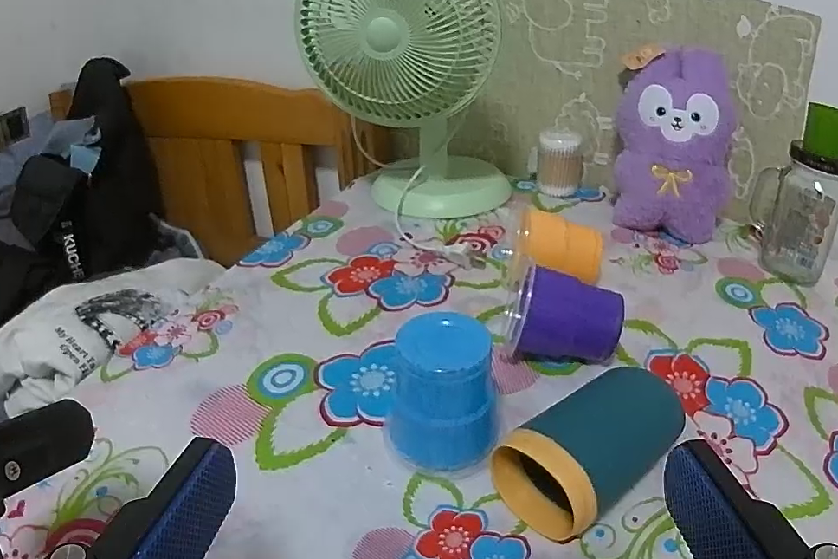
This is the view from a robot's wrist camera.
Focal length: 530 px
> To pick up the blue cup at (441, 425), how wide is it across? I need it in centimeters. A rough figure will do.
5 cm
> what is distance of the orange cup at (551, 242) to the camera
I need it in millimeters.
438 mm
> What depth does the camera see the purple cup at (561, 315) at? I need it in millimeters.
354 mm
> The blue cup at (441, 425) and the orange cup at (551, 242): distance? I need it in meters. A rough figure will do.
0.21 m
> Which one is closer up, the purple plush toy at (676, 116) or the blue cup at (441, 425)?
The blue cup
